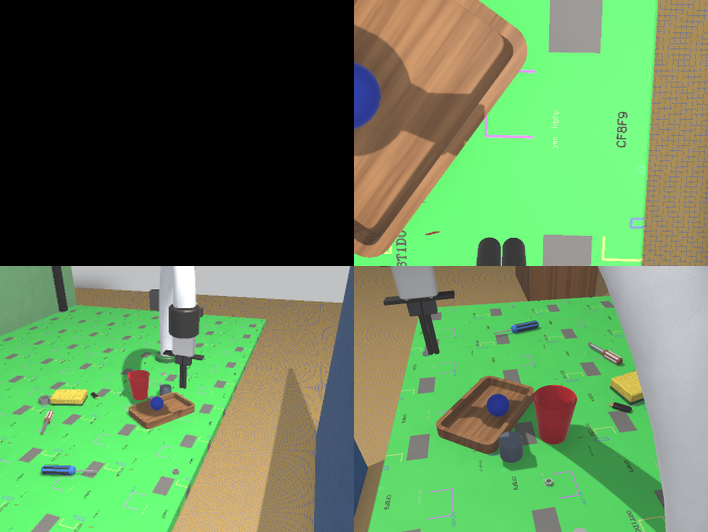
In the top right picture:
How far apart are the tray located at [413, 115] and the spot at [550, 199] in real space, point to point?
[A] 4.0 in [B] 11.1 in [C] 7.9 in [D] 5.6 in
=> A
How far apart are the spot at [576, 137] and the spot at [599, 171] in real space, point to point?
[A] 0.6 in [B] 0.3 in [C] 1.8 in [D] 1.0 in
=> D
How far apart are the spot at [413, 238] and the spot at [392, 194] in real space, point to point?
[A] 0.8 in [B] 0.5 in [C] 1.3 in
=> C
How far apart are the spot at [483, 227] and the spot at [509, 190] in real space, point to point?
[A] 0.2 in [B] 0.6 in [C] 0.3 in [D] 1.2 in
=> D
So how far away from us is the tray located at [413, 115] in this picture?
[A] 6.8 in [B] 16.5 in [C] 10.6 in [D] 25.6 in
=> C
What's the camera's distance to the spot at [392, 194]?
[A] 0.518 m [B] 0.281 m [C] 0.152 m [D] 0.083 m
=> B
